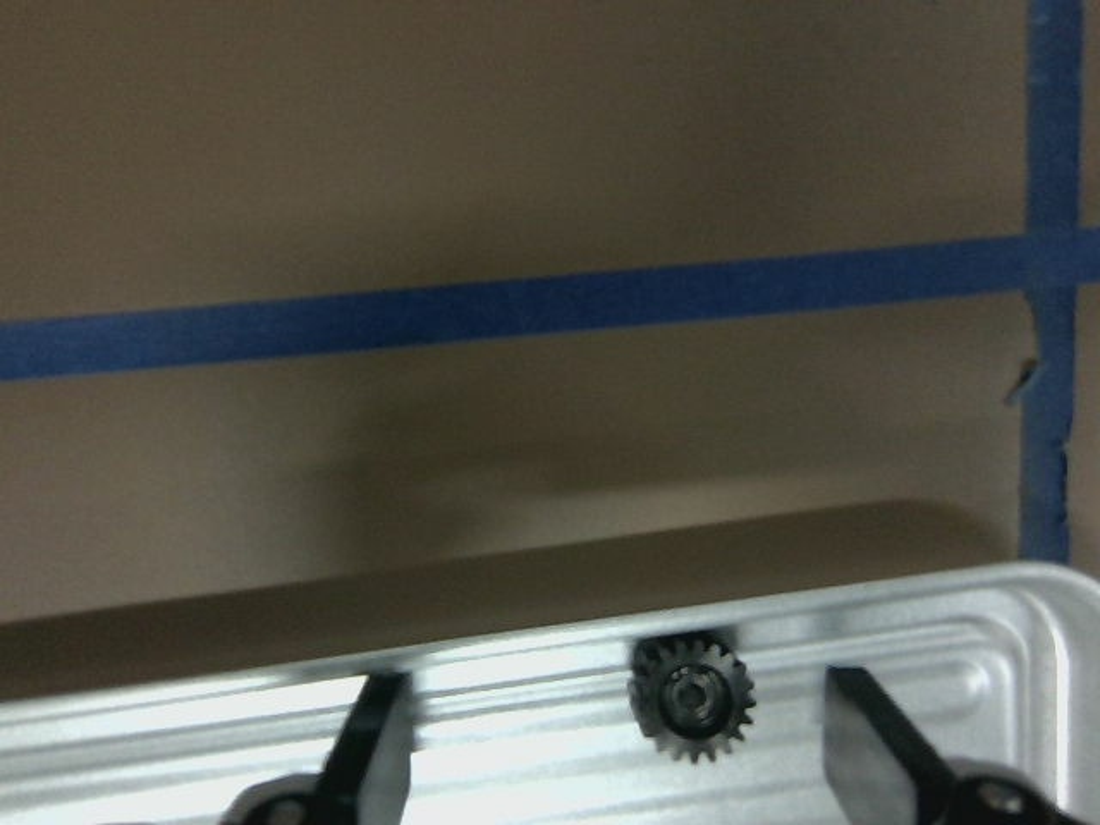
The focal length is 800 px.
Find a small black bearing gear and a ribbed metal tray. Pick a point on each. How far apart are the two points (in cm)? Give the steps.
Small black bearing gear: at (690, 686), depth ~ 14.3 cm
Ribbed metal tray: at (987, 652), depth ~ 15.5 cm
Difference across the image ~ 6.0 cm
Depth difference = 15.5 - 14.3 = 1.2 cm
Distance = sqrt(difference across the image**2 + depth difference**2) = sqrt(6.0**2 + 1.2**2) = 6.1 cm
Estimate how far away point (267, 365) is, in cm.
14.1
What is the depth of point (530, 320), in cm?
14.2
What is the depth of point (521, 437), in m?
0.145
